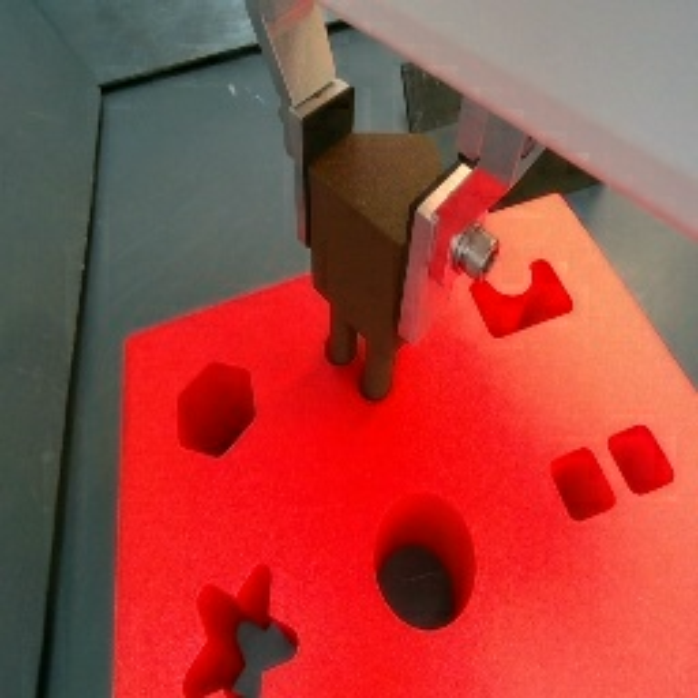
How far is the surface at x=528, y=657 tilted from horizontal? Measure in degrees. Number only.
1
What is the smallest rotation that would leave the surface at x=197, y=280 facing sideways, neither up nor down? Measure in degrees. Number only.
90
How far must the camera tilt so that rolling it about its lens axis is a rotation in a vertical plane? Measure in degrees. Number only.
54
